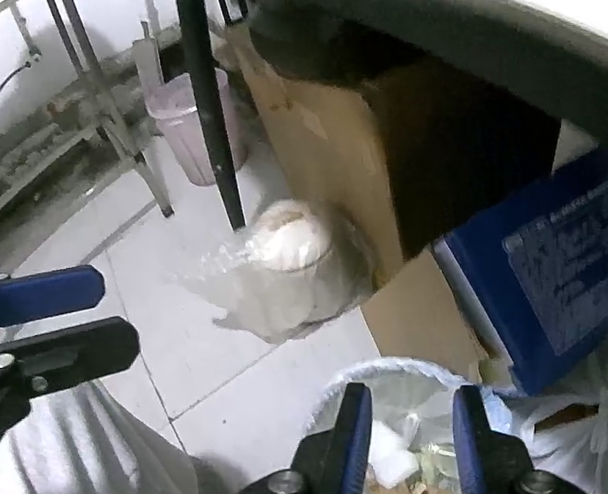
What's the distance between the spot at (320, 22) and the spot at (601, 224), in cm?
37.8 centimeters
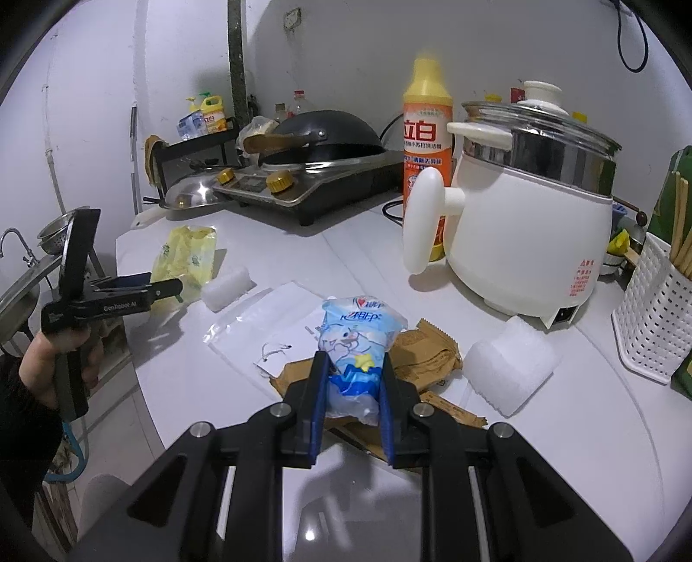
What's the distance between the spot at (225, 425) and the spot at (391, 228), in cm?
34.0 centimeters
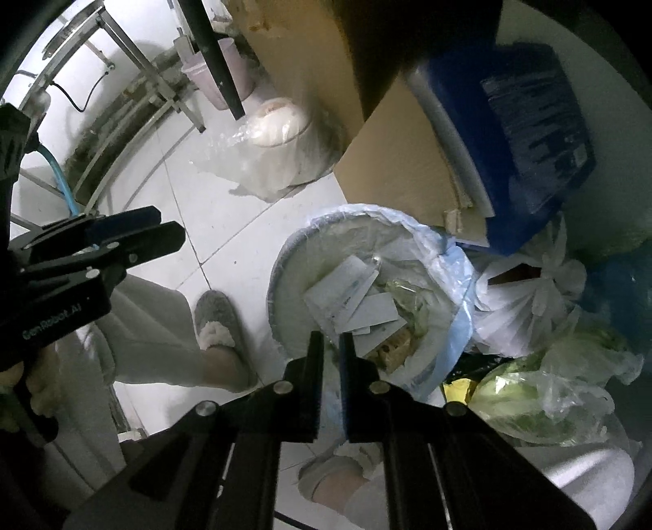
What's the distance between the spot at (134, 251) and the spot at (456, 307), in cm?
27.9 centimeters
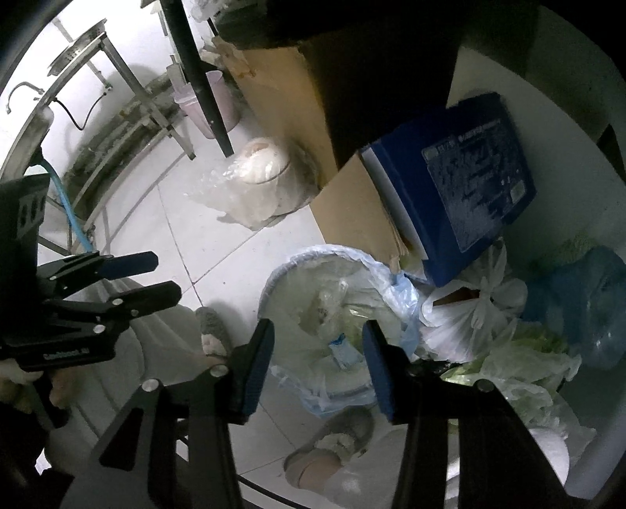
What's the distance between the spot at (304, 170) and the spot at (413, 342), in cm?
51.6 centimeters
